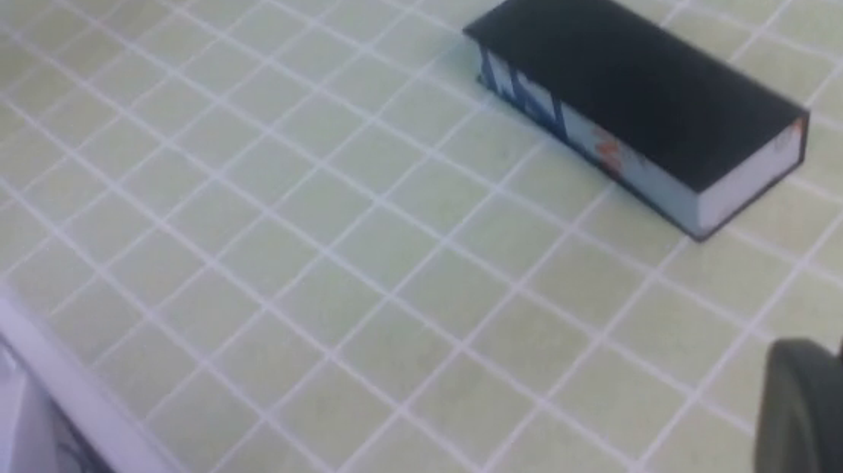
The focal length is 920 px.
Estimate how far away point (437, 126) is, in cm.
50.1
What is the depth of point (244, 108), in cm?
54.0
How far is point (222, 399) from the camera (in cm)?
42.2
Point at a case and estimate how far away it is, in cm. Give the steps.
Pixel: (641, 96)
Endpoints: (586, 159), (675, 37)
Size in the image = √((675 - 586)² + (159 - 37)²) = 151 px
Actual size ≈ 7.4 cm
Distance from the camera = focal length · actual size / size in the image = 920 · 7.4 / 151 = 45.1 cm
